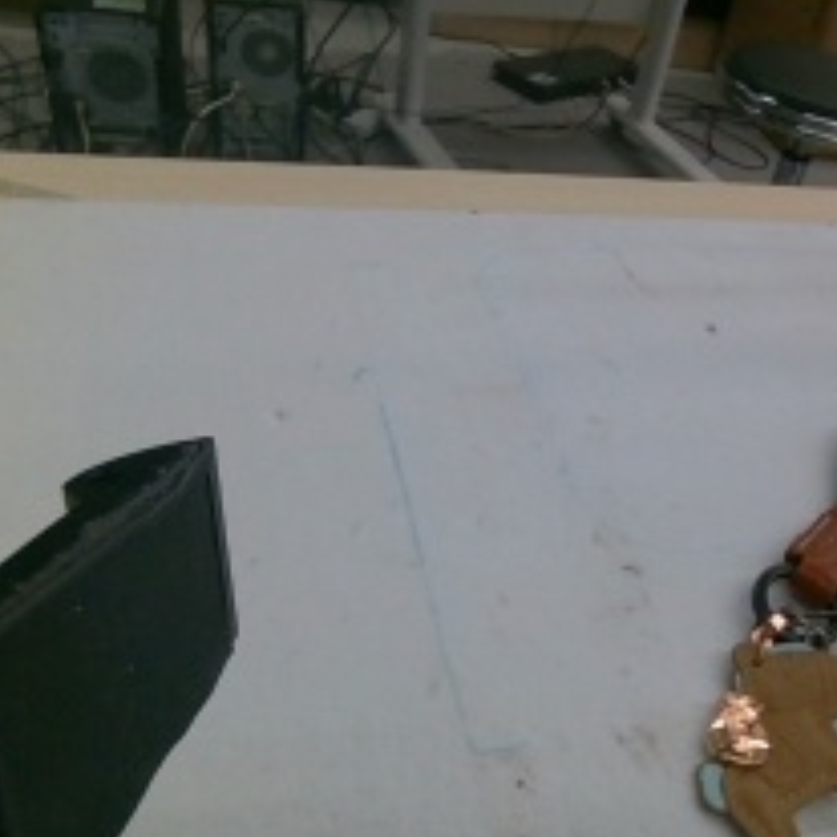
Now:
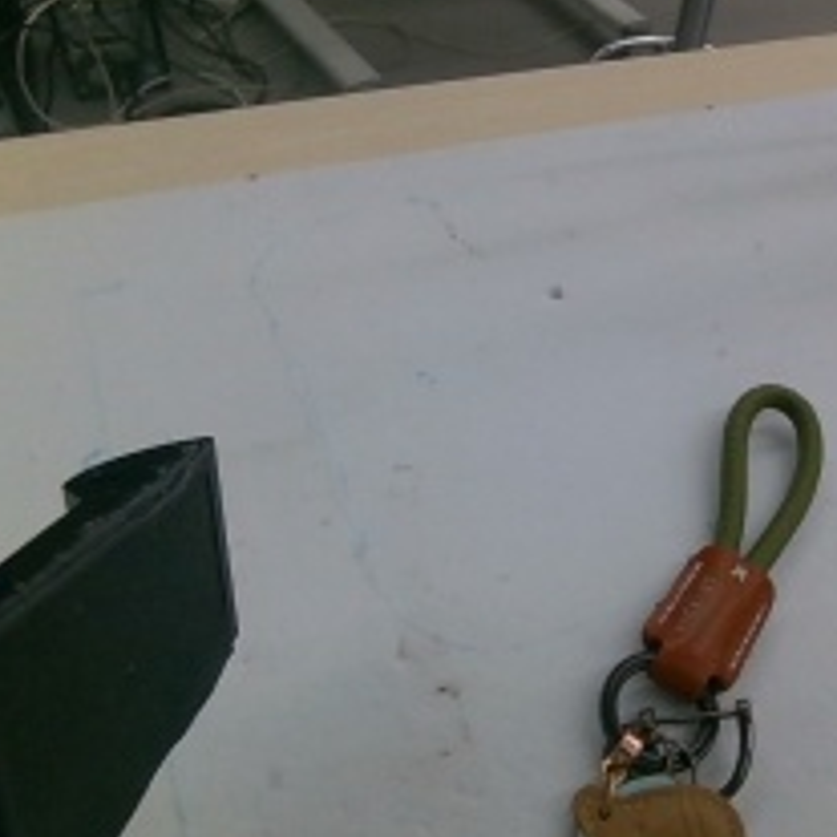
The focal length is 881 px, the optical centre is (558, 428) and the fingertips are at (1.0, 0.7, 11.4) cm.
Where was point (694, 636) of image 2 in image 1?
[826, 561]
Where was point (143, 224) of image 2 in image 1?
[392, 229]
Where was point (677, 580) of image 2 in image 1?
[811, 525]
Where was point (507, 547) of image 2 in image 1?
[676, 486]
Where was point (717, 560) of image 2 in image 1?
out of view
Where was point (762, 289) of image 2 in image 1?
out of view
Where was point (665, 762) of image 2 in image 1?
[803, 638]
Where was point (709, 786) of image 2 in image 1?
out of view
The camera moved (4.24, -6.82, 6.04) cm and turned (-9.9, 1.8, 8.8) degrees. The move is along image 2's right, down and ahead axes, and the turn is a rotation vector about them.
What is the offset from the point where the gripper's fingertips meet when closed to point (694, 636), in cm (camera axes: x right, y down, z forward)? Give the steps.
Match in image 1: (826, 561)
Lens distortion: small
With the camera's turn undone = (826, 561) rotated by (9.9, -1.8, -8.8) degrees = (800, 368)
Shift in y = 368 - 636 = -268 px
Pixels from centre = 368 - 428 = -60 px
Depth = (focal length · move down - pixels from centre · move ahead) / shift = (881 · (-6.82) - (-60) · 6.04) / (-268) = (-6008.42 - (-362.4)) / (-268) = -5646.02 / (-268) = 21.1 cm
Right of the camera = (x - centre x) · depth / focal length = (694 - 558) · 21.1 / 881 = 3.3 cm
Down from the camera = (y - centre y) · depth / focal length = (636 - 428) · 21.1 / 881 = 5.0 cm
From the fingertips = (right, down, depth) - fingertips = (3.3, 5.0, 21.1) - (1.0, 0.7, 11.4) = (2.3, 4.3, 9.7) cm
Would closing now pinch that exact spot? no
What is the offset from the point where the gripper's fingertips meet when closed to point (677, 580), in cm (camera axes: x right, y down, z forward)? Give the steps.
Match in image 1: (811, 525)
Lens distortion: small
With the camera's turn undone = (811, 525) rotated by (9.9, -1.8, -8.8) degrees = (781, 335)
Shift in y = 335 - 580 = -245 px
Pixels from centre = 335 - 428 = -93 px
Depth = (focal length · move down - pixels from centre · move ahead) / shift = (881 · (-6.82) - (-93) · 6.04) / (-245) = (-6008.42 - (-561.72)) / (-245) = -5446.7 / (-245) = 22.2 cm
Right of the camera = (x - centre x) · depth / focal length = (677 - 558) · 22.2 / 881 = 3.0 cm
Down from the camera = (y - centre y) · depth / focal length = (580 - 428) · 22.2 / 881 = 3.8 cm
From the fingertips = (right, down, depth) - fingertips = (3.0, 3.8, 22.2) - (1.0, 0.7, 11.4) = (2.0, 3.1, 10.8) cm
Would closing now pinch that exact spot? no
